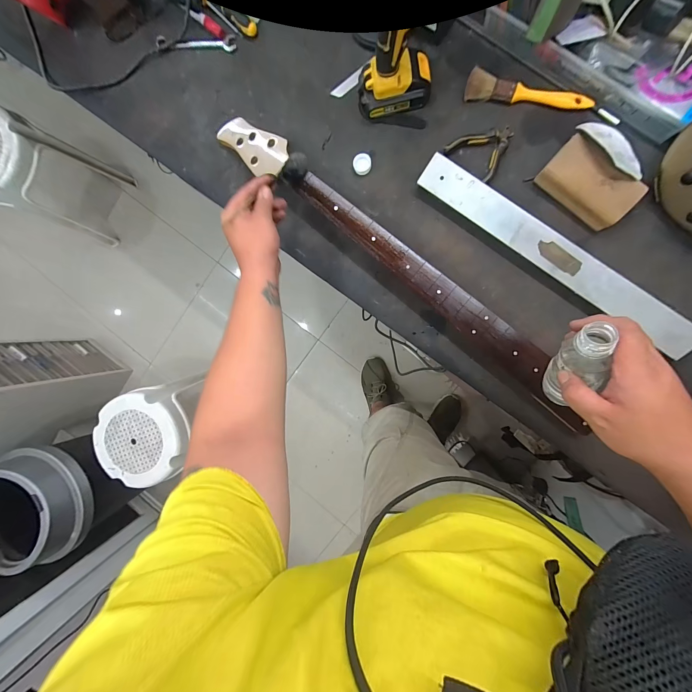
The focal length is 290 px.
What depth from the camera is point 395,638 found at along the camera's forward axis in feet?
0.587

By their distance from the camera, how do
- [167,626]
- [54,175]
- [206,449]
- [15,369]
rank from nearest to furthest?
[167,626] < [206,449] < [15,369] < [54,175]

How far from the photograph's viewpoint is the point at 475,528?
0.299m

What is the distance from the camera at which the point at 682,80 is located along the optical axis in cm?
40.5

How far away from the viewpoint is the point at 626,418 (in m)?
0.265

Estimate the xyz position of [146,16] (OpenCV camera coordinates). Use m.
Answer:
(-0.380, -0.627, 0.558)

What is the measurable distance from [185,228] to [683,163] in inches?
61.68

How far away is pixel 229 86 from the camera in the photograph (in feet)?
1.800

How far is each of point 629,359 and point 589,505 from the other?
34.41 inches

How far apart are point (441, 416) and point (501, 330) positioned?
76.4 centimetres

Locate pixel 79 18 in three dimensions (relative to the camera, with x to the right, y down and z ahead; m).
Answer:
(-0.509, -0.627, 0.561)

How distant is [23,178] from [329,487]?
1618 millimetres

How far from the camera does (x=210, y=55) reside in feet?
1.780

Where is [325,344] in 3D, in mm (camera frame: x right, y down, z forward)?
(-94, -9, 1322)

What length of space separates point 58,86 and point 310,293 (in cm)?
85.2

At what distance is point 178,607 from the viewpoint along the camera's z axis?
0.546 feet

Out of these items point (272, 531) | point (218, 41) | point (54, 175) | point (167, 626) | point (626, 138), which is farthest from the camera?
point (54, 175)

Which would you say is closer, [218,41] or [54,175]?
[218,41]

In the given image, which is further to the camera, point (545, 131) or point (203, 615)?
point (545, 131)

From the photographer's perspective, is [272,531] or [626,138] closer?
[272,531]

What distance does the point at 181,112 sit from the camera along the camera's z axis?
552 millimetres

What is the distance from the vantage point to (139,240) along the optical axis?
1.392 metres

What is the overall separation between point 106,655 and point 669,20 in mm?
835
